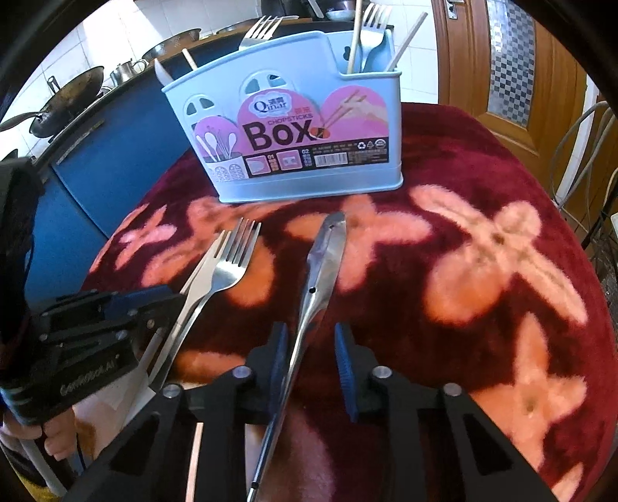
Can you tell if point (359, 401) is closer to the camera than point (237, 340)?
yes

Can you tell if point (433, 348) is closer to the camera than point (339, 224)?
yes

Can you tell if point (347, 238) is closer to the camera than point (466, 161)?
yes

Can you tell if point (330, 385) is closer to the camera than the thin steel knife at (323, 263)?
yes

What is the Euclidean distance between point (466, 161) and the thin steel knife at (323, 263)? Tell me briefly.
I'd say 209mm.

